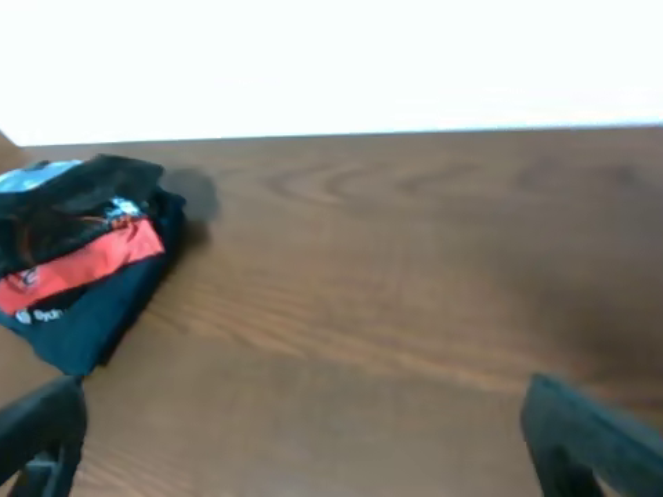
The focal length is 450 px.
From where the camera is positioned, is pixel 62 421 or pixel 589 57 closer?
pixel 62 421

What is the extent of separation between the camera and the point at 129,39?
634mm

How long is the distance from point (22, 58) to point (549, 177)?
0.85m

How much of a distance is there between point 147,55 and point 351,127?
32.6 cm

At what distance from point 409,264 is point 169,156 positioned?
0.50m

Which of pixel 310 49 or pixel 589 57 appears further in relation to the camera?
pixel 310 49

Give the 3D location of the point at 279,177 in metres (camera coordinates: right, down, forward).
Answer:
(-0.078, -0.106, 0.663)

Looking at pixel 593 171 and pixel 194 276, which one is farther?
pixel 194 276

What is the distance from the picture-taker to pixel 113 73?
70.3 cm

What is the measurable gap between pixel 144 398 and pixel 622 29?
637 mm

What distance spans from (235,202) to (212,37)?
8.92 inches

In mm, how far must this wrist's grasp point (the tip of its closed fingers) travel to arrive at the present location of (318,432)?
366

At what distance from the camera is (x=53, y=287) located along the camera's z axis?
0.51 m

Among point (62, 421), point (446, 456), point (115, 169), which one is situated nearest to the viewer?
point (62, 421)

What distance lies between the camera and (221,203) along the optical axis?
0.67 meters

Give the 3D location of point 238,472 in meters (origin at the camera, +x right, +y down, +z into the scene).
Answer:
(-0.091, 0.218, 0.429)

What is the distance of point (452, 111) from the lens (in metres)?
0.59

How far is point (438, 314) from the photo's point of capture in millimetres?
469

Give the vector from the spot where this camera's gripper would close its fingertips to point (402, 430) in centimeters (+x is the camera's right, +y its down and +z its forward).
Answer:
(7.1, 13.1, 31.9)

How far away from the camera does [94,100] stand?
77.0cm

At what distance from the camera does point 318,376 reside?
466mm

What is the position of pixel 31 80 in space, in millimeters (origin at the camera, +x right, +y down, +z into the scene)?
(-551, -308, 778)

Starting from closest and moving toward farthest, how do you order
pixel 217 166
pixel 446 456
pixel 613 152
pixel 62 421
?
pixel 62 421, pixel 446 456, pixel 613 152, pixel 217 166

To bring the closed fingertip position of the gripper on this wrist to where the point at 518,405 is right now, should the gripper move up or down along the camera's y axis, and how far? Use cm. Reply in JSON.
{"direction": "down", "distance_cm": 10.2}

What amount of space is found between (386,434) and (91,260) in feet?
1.25

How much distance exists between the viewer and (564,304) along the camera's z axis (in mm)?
440

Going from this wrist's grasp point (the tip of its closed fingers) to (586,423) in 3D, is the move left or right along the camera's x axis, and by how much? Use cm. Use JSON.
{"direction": "right", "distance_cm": 5.0}
